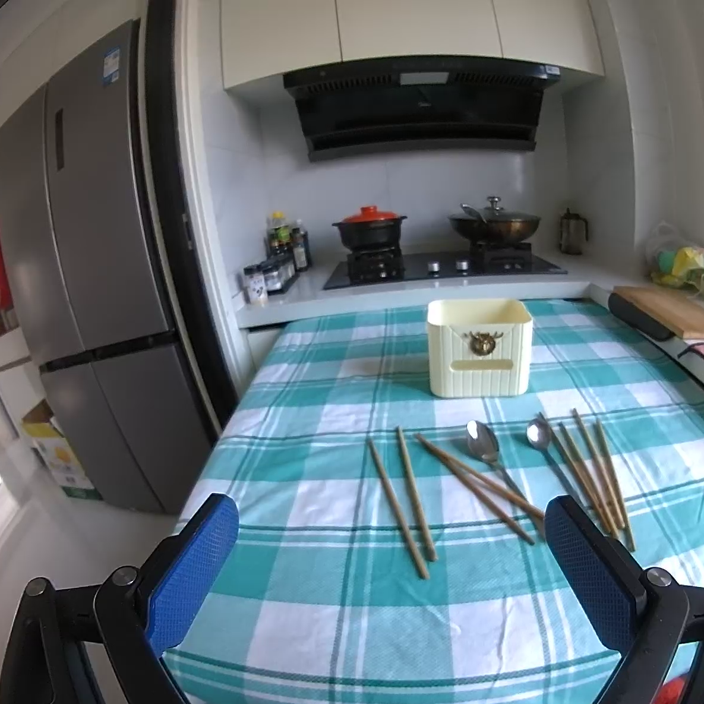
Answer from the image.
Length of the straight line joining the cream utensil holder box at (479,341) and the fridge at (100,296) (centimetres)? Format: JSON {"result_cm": 110.9}
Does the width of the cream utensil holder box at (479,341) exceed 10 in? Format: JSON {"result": false}
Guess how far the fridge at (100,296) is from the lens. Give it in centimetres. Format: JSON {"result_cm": 85.3}
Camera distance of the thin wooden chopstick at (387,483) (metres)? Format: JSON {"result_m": 0.435}
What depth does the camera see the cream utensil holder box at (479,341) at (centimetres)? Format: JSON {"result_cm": 52.7}
